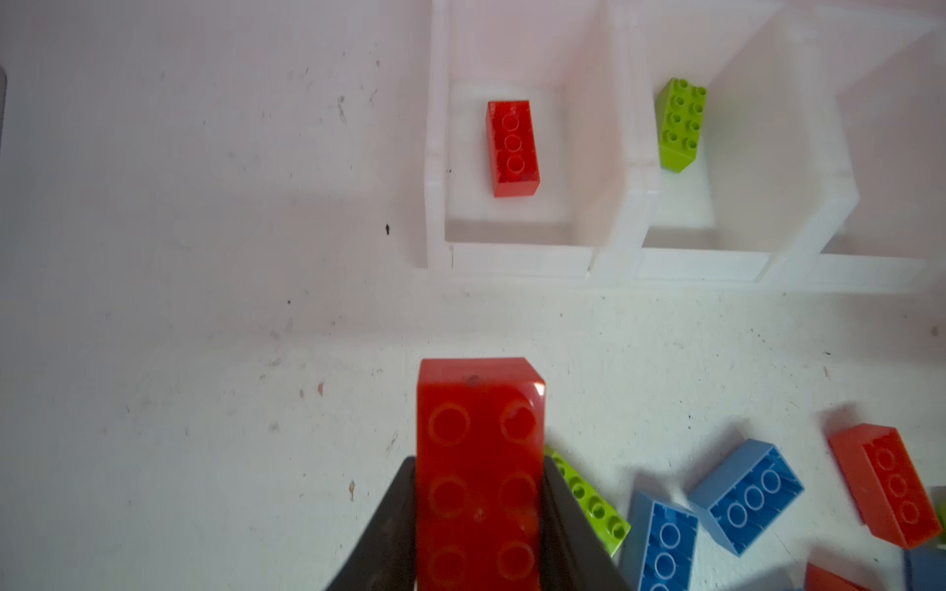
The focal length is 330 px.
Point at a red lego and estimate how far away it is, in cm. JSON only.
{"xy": [478, 461], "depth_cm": 7.6}
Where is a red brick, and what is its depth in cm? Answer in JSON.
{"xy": [513, 148], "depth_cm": 24.4}
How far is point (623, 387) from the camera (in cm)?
24.2
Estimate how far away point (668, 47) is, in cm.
24.8
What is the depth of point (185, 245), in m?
0.235
